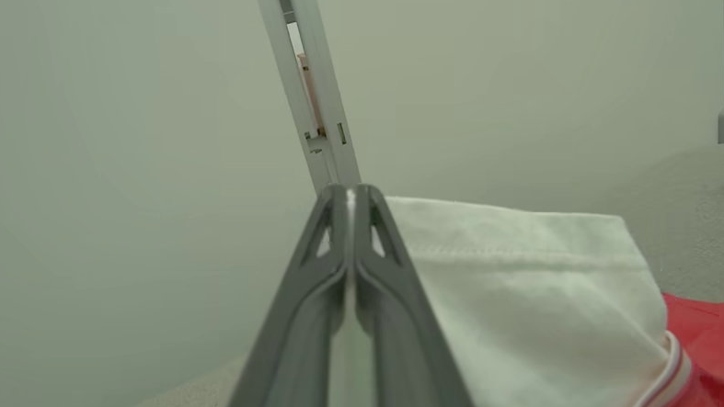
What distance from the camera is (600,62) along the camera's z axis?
34.86 inches

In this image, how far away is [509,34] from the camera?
0.790 meters

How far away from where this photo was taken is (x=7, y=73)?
1.746ft

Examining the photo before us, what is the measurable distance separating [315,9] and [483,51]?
12.21 inches

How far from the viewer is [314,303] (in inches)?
2.86

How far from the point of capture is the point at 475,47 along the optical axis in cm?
77.1

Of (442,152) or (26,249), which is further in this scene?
(442,152)

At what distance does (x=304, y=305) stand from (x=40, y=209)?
0.674 metres

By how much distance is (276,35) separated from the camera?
0.649m

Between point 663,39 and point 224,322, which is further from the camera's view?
point 663,39

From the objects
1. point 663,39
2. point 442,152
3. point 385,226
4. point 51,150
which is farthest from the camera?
point 663,39

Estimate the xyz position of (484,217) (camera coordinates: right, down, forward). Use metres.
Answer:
(0.032, 0.003, 0.121)

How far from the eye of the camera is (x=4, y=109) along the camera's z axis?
1.774 feet

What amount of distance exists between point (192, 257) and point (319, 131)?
280 mm

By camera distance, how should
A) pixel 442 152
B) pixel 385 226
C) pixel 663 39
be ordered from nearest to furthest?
pixel 385 226 → pixel 442 152 → pixel 663 39

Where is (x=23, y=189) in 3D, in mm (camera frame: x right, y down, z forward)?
(-458, -18, 573)

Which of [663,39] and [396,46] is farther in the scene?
[663,39]

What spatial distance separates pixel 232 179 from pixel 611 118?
76.8cm

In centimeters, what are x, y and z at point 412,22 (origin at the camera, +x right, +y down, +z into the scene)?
(8.2, -29.5, 71.6)

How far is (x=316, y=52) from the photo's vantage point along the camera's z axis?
26.44 inches

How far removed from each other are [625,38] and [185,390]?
0.979m

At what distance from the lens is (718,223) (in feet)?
1.502

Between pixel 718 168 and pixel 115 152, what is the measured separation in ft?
2.608
